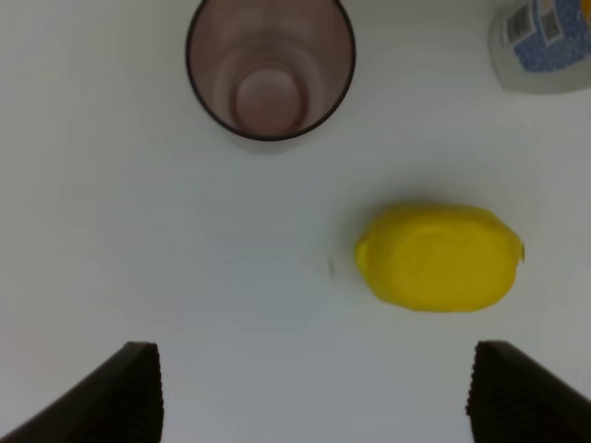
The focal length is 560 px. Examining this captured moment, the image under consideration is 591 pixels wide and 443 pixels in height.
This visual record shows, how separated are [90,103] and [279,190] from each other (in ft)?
0.385

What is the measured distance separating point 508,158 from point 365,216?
0.096m

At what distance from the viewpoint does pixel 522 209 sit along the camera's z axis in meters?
0.348

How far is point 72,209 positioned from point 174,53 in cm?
10.7

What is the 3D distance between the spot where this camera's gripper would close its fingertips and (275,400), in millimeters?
227

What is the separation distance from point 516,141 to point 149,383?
0.296 meters

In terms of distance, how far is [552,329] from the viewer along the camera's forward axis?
352 millimetres

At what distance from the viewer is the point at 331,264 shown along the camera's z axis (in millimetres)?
338

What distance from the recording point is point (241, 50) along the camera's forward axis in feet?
0.998

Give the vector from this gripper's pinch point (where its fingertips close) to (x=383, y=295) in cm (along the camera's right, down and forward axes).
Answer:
(4.1, 0.8, 17.6)

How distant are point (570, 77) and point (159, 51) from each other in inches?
8.72

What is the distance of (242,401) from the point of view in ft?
1.099

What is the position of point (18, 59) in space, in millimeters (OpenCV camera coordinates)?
(-157, -91, 314)

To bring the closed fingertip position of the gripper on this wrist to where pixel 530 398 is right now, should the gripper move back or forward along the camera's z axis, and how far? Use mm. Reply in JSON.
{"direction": "back", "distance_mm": 29}

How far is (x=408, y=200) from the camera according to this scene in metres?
0.341

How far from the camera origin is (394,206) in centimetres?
34.0

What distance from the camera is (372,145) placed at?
1.108 feet

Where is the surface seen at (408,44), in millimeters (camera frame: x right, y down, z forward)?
(64, -108, 338)

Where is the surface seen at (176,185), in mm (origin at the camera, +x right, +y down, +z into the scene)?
(-72, -22, 326)

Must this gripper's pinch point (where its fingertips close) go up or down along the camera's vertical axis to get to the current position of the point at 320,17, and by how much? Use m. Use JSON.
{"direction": "up", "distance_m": 0.125}

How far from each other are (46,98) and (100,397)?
26.6 centimetres

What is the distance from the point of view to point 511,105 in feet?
1.134
